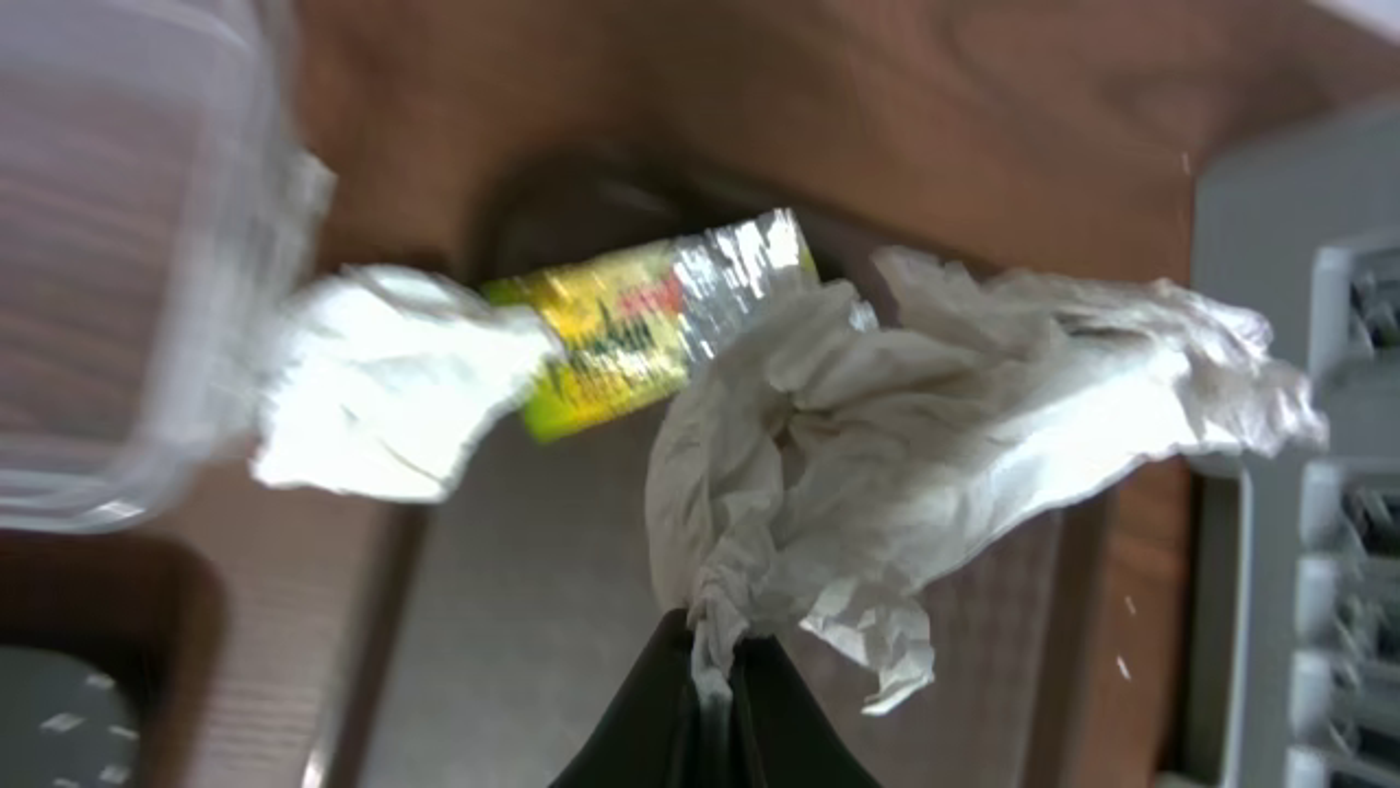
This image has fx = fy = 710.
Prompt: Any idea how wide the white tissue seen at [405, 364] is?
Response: The span of the white tissue seen at [405, 364] from edge to edge is 0.068 m.

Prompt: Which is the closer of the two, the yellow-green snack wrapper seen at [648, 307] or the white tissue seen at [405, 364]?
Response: For the yellow-green snack wrapper seen at [648, 307] versus the white tissue seen at [405, 364], closer to the camera is the white tissue.

